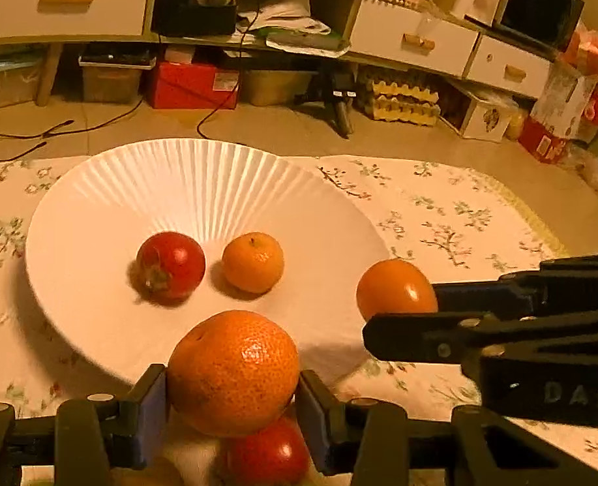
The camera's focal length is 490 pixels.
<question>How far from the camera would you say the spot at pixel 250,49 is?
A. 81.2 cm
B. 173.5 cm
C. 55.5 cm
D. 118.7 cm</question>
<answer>D. 118.7 cm</answer>
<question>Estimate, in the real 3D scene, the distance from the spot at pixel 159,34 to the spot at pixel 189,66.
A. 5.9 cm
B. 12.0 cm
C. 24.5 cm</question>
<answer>B. 12.0 cm</answer>
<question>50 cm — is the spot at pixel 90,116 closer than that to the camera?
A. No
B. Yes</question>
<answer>A. No</answer>
